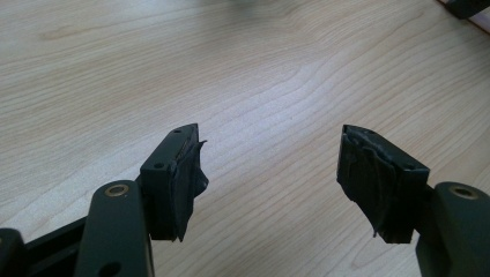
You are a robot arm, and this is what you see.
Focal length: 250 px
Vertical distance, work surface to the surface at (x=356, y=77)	0.000 metres
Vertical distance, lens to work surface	0.154 metres
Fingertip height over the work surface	0.051 metres
